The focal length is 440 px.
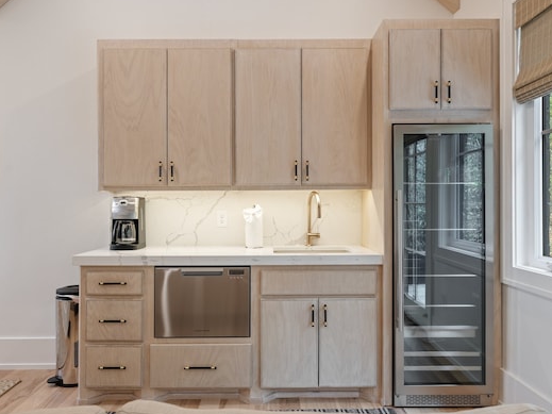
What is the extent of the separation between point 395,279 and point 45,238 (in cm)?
263

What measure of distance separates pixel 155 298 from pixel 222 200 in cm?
95

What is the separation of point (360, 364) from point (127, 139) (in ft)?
6.99

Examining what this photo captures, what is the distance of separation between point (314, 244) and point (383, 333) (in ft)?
3.04

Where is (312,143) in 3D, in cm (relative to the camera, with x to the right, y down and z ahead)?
(25, -44, 301)

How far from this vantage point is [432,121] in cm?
268

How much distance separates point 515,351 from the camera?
8.27 ft

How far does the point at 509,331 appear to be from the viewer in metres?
2.57

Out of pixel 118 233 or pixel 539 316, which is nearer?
pixel 539 316

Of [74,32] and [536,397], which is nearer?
[536,397]

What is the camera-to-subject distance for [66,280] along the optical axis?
11.3 feet

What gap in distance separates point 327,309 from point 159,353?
1.08m

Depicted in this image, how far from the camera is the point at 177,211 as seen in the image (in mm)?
3407

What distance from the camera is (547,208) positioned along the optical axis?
7.90ft

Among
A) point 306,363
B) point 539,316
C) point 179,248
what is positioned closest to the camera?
point 539,316

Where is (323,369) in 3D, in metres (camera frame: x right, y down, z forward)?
(0.30, 1.01, 2.73)

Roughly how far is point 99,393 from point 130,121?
1.77 metres

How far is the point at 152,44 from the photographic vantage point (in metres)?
3.02

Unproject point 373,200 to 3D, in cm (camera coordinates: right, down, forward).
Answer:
(67, -4, 301)

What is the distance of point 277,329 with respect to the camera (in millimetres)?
2739

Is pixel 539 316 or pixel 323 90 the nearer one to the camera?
pixel 539 316

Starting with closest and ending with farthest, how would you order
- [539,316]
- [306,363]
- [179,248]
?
[539,316] < [306,363] < [179,248]

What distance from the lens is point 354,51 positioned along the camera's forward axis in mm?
2987
